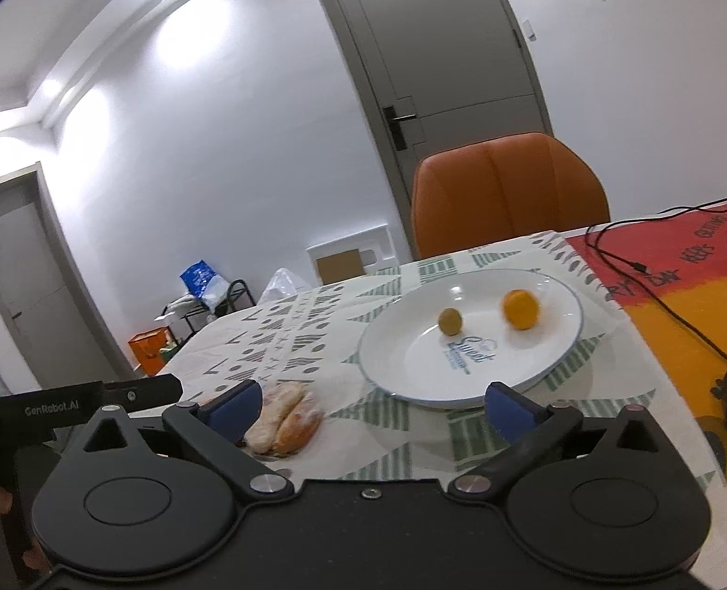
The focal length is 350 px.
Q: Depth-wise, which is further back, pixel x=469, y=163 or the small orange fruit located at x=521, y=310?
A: pixel x=469, y=163
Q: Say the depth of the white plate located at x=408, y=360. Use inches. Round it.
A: 13
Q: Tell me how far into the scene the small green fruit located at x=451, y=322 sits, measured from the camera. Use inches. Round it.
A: 13
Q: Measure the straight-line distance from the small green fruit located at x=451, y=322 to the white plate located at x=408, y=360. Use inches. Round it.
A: 2
